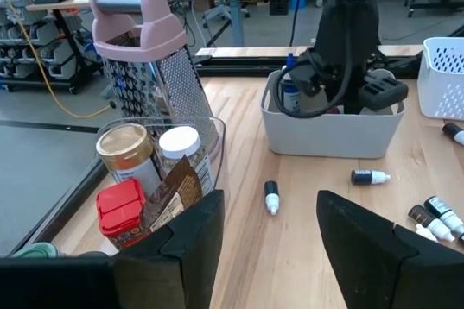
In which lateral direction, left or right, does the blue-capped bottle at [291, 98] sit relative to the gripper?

right

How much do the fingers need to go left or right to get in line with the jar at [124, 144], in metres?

0.147 left

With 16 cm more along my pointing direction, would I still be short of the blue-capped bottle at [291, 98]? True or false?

True

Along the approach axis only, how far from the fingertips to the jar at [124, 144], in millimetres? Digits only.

200

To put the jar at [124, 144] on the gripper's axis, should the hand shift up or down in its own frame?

down

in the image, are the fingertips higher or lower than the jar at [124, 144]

Lower

